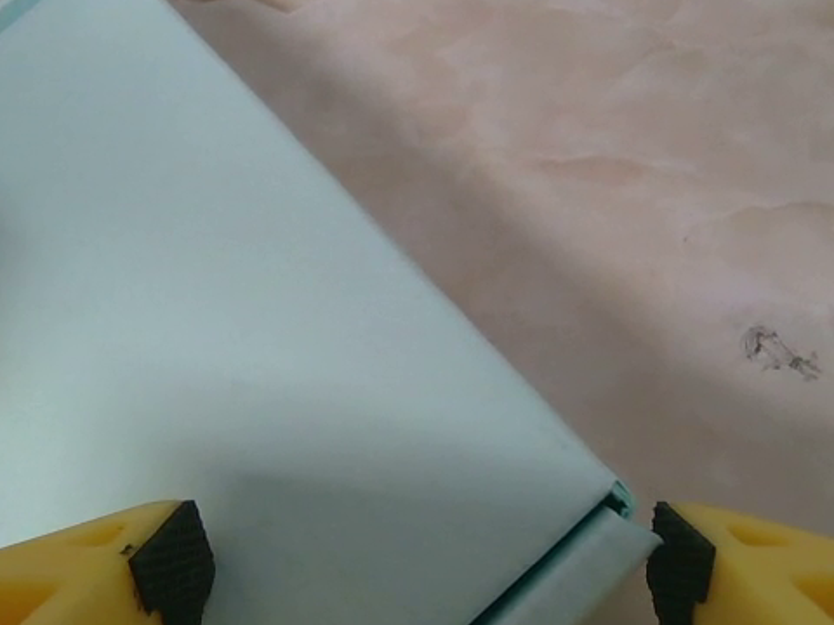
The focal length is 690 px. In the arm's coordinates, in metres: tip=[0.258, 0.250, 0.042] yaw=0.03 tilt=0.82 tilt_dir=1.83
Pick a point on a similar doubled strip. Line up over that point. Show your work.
Similar doubled strip: pixel (555, 594)
Spot straight below the gripper: (428, 537)
Gap right in the picture ≈ 0.017 m
Gap up in the picture ≈ -0.007 m
Picture right, in the arm's axes = (cos(yaw), sin(yaw)) = (cos(0.03), sin(0.03)) = (1.000, 0.030)
Picture up, in the arm's axes = (-sin(yaw), cos(yaw)) = (-0.030, 1.000)
Move = gap right × picture right + gap up × picture up = 0.017 × (1.000, 0.030) + (-0.007) × (-0.030, 1.000) = (0.017, -0.006) m
New position = tip + move = (0.258, 0.250) + (0.017, -0.006) = (0.275, 0.244) m
Length of the move = √(0.017² + (-0.006)²) = 0.018 m
Lined up to begin with (within 0.02 m)? 0.018 < 0.02, so yes
